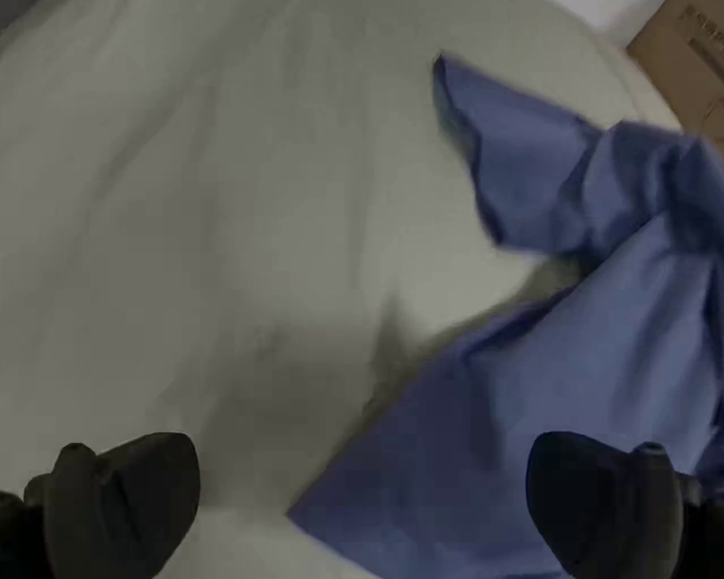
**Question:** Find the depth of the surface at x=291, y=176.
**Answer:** 14.4cm

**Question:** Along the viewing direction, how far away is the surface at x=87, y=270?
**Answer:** 10.9cm

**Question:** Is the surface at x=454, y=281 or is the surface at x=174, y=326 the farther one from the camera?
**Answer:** The surface at x=454, y=281

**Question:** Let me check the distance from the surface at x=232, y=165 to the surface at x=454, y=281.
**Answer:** 11.9cm

